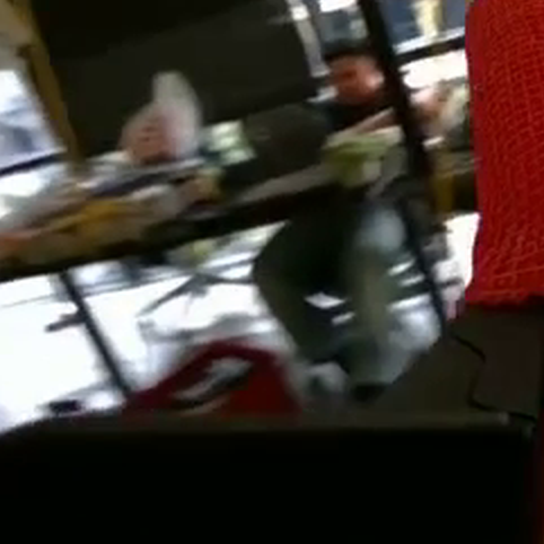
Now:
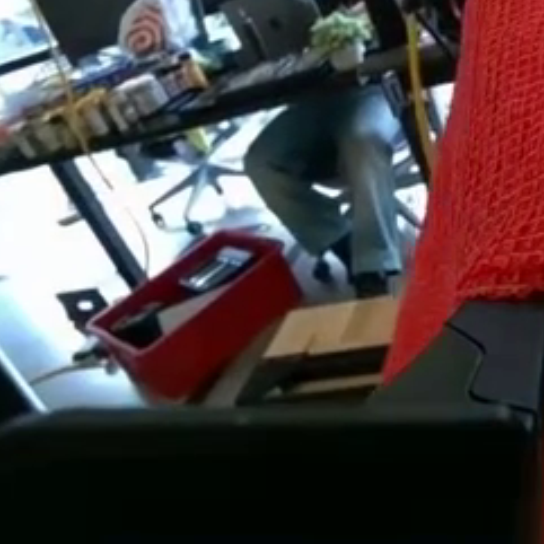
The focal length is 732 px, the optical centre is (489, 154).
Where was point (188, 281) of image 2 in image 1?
[184, 391]
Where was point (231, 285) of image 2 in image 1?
[226, 396]
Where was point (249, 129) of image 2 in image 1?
[250, 241]
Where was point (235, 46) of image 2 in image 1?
[240, 158]
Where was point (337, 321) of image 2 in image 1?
hidden
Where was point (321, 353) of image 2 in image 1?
hidden
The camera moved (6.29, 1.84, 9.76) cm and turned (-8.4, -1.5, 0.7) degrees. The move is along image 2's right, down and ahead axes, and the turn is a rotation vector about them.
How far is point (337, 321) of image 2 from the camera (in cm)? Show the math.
Same point in image 1: hidden, so can't triangulate
Depth by eye ≈ 82.9 cm
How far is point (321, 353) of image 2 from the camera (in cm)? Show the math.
Same point in image 1: hidden, so can't triangulate
Depth by eye ≈ 76.9 cm
